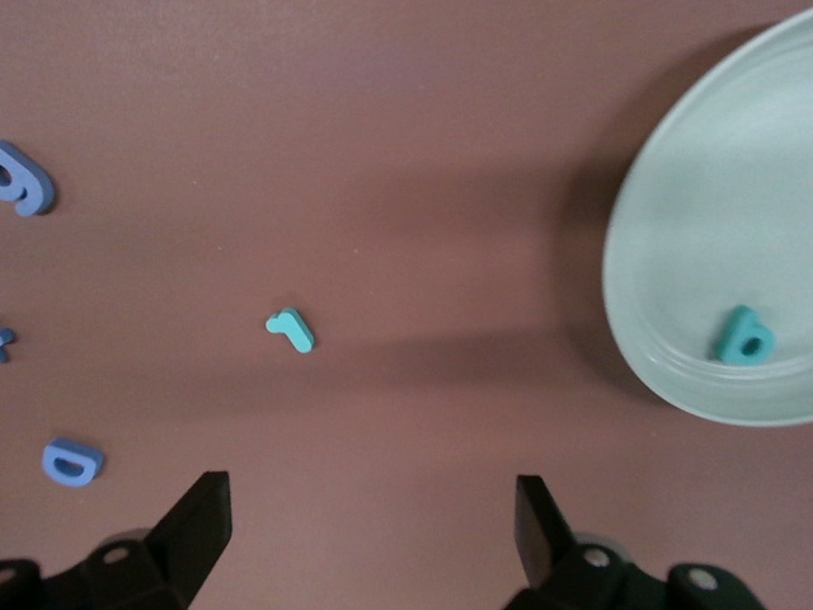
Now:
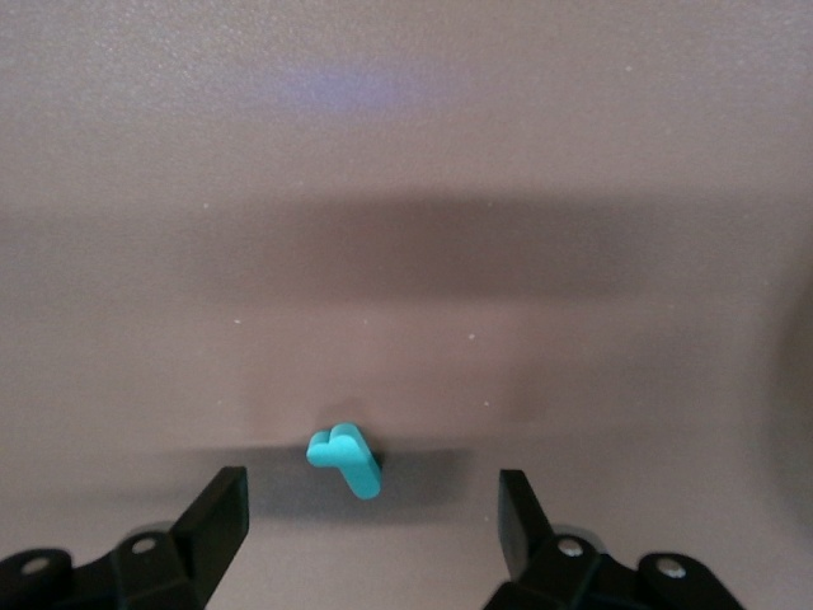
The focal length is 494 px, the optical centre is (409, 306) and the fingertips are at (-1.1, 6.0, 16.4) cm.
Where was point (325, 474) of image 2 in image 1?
[276, 336]
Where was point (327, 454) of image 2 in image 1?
[279, 325]
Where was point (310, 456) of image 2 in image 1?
[267, 327]
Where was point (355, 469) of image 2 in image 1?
[293, 332]
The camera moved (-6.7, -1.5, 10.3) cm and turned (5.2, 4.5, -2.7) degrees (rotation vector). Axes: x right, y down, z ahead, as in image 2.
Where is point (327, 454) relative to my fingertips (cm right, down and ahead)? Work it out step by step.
In image 1: (279, 325)
Lens distortion: small
Without the rotation = (279, 325) rotated by (-5.2, -4.5, 2.7) degrees = (234, 364)
Parallax in x = 234 - 327 = -93 px
Pixels from centre = 234 - 409 = -175 px
Depth = (focal length · move right - pixels from centre · move ahead) / parallax = (494 · (-6.7) - (-175) · 10.3) / (-93) = (-3309.8 - (-1802.5)) / (-93) = -1507.3 / (-93) = 16.2 cm
Right of the camera = (x - centre x) · depth / focal length = (327 - 409) · 16.2 / 494 = -2.7 cm
Down from the camera = (y - centre y) · depth / focal length = (454 - 306) · 16.2 / 494 = 4.9 cm
From the fingertips = (right, down, depth) - fingertips = (-2.7, 4.9, 16.2) - (-1.1, 6.0, 16.4) = (-1.6, -1.1, -0.2) cm
Is that point where the fingertips would close? maybe
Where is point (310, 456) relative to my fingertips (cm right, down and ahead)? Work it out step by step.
In image 1: (267, 327)
Lens distortion: small
Without the rotation = (267, 327) rotated by (-5.2, -4.5, 2.7) degrees = (221, 365)
Parallax in y = 365 - 456 = -91 px
Pixels from centre = 365 - 306 = 59 px
Depth = (focal length · move down - pixels from centre · move ahead) / parallax = (494 · (-1.5) - 59 · 10.3) / (-91) = (-741 - 607.7) / (-91) = -1348.7 / (-91) = 14.8 cm
Right of the camera = (x - centre x) · depth / focal length = (310 - 409) · 14.8 / 494 = -3.0 cm
Down from the camera = (y - centre y) · depth / focal length = (456 - 306) · 14.8 / 494 = 4.5 cm
From the fingertips = (right, down, depth) - fingertips = (-3.0, 4.5, 14.8) - (-1.1, 6.0, 16.4) = (-1.9, -1.5, -1.6) cm
Is that point where the fingertips would close? maybe
